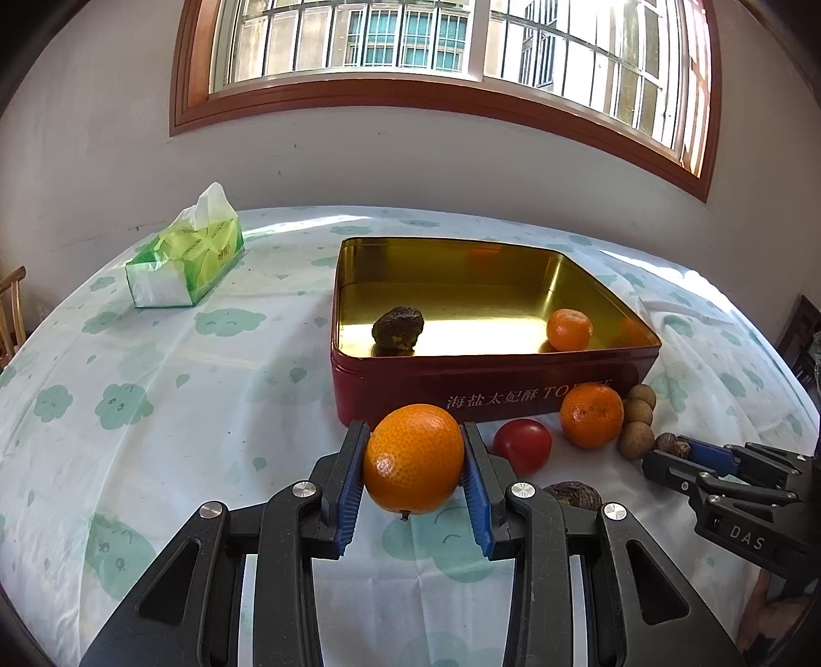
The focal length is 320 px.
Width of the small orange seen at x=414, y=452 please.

That'd be about 32 millimetres.

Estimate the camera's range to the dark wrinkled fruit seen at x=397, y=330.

The dark wrinkled fruit seen at x=397, y=330 sits about 211 millimetres away.

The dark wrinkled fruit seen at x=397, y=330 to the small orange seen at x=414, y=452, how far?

Approximately 126 millimetres.

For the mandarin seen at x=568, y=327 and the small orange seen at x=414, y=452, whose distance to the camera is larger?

The farther one is the mandarin.

